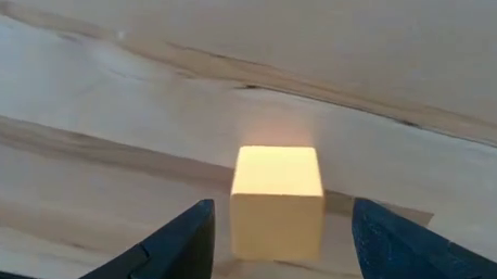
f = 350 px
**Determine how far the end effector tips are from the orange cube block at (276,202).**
About 0.5 cm

